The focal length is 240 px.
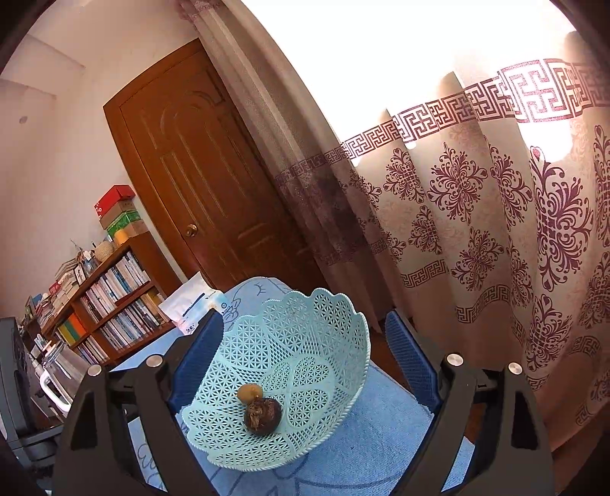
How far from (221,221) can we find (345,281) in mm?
792

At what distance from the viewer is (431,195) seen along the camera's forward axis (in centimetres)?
34.3

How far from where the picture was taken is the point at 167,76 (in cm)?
101.8

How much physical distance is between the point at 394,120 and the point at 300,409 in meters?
0.415

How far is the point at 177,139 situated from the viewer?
115.1 cm

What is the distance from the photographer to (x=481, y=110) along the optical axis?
7.74 inches

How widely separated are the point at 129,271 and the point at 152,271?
19.9cm

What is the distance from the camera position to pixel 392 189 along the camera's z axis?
1.775 feet

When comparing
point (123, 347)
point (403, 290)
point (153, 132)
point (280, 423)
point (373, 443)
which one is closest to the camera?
point (373, 443)

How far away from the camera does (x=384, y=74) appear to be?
0.373 meters

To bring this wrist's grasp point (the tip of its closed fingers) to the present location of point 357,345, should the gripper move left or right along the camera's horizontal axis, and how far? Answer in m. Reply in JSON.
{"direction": "right", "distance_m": 0.050}

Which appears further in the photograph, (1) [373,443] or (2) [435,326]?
(2) [435,326]

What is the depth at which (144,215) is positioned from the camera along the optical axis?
48.02 inches

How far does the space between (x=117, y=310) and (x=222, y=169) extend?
1.095 m

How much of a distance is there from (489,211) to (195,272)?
1476 mm

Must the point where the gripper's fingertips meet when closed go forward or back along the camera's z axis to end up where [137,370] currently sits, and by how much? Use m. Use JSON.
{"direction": "back", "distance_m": 0.069}

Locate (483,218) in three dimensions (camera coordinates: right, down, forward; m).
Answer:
(0.341, -0.059, 0.343)

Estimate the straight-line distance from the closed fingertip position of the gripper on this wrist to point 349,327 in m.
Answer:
0.117

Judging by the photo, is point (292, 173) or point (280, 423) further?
point (292, 173)

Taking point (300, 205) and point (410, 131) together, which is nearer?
point (410, 131)

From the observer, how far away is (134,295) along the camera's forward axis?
3.552ft

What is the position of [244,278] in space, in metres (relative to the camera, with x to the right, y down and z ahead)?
(-0.356, 0.176, 1.417)

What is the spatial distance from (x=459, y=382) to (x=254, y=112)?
1029 millimetres

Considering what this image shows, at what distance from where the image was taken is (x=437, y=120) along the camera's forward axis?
290mm

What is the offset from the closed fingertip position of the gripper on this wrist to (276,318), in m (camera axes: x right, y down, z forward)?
(-0.037, 0.057, 0.184)

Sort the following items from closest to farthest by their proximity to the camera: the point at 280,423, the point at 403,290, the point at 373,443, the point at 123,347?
the point at 373,443 → the point at 280,423 → the point at 403,290 → the point at 123,347

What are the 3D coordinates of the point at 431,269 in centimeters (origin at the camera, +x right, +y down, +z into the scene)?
(37.1, 5.5, 60.1)
